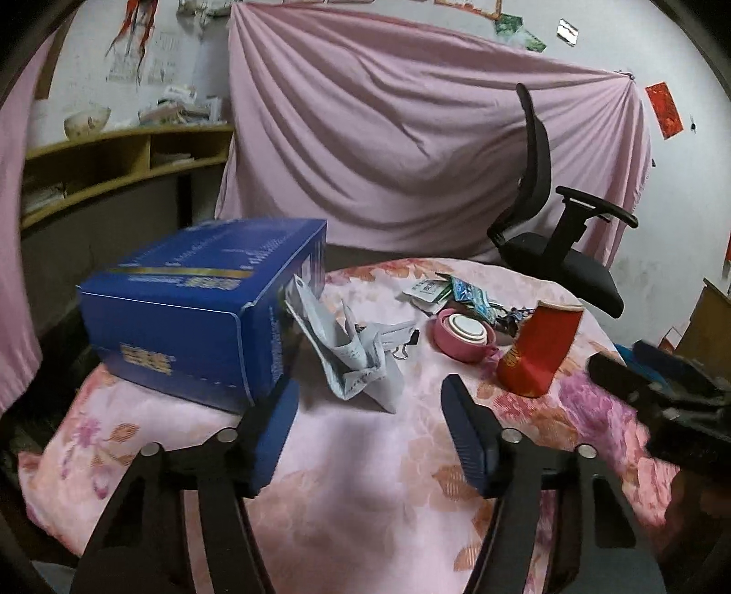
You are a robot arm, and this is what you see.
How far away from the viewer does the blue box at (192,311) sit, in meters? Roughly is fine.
It's roughly 0.11 m from the lens.
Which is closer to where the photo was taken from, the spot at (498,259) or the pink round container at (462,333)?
The pink round container at (462,333) is in front.
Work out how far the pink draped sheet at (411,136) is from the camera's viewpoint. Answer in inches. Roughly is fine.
Approximately 35 in.
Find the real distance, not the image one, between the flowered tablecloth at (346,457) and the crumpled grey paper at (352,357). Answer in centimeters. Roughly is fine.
My estimate is 6 cm.
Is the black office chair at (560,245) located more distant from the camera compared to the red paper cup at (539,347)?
yes
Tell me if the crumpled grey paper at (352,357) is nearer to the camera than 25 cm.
yes
